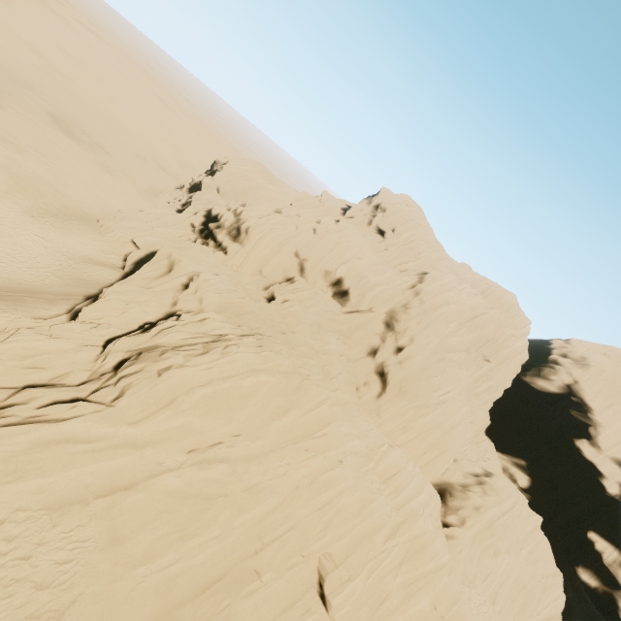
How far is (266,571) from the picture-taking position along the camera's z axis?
14.9 meters

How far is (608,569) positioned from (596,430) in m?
12.2

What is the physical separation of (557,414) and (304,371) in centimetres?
3351

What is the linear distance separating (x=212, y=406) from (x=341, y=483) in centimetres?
837

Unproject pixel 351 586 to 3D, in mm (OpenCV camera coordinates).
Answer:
(2154, 14419, 16219)

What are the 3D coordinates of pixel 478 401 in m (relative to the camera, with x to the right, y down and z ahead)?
(19.64, 10.58, 36.22)

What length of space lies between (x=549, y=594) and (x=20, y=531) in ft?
129

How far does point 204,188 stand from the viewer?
51531 mm

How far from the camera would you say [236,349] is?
15.1m

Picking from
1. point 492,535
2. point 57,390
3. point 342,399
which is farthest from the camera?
point 492,535

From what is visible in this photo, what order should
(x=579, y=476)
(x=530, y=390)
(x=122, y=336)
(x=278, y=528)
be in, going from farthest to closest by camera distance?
(x=530, y=390) > (x=579, y=476) > (x=122, y=336) > (x=278, y=528)

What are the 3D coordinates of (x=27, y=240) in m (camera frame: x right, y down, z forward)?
(-25.22, -6.27, 27.69)

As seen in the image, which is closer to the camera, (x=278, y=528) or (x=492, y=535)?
(x=278, y=528)

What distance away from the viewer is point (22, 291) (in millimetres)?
23188

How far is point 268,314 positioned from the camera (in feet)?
79.0

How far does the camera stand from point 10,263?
82.4ft

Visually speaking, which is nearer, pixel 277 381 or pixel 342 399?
pixel 277 381

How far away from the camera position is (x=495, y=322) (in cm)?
3719

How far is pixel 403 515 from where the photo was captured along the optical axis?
19.8 metres

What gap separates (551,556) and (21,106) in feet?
264

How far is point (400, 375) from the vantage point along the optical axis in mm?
27031

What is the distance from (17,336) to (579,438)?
160 feet

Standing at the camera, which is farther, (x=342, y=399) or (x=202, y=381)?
(x=342, y=399)
